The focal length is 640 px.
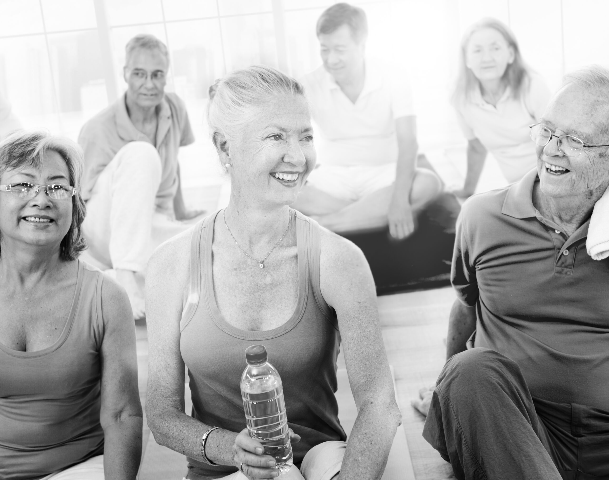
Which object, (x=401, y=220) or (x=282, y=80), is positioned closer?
(x=282, y=80)

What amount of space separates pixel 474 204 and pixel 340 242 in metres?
0.49

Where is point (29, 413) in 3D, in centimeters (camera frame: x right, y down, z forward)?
(-68, 43, 158)

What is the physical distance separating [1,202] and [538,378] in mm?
1457

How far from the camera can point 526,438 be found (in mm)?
1301

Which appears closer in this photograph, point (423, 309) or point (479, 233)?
point (479, 233)

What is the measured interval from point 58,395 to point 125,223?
5.29ft

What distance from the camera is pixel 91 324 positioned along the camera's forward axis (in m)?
1.62

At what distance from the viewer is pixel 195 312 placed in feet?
4.96

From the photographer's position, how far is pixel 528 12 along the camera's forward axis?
314 centimetres

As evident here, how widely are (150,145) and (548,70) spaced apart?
201 centimetres

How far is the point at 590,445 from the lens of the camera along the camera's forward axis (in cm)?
155

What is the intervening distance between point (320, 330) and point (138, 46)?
211cm

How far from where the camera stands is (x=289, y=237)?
159cm

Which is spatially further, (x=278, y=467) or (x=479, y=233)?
(x=479, y=233)

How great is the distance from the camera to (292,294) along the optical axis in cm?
152

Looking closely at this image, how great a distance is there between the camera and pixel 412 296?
133 inches

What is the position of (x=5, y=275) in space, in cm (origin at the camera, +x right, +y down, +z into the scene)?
(-79, 9, 167)

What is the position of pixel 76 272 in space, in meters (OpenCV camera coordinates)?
(-0.60, 0.09, 1.68)

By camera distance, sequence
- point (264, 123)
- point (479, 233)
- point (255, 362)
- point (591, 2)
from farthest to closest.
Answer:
point (591, 2) → point (479, 233) → point (264, 123) → point (255, 362)

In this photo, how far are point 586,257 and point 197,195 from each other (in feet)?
6.70

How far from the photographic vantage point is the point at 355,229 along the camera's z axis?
330 centimetres

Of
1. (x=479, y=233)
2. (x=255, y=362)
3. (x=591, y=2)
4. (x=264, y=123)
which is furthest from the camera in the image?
(x=591, y=2)
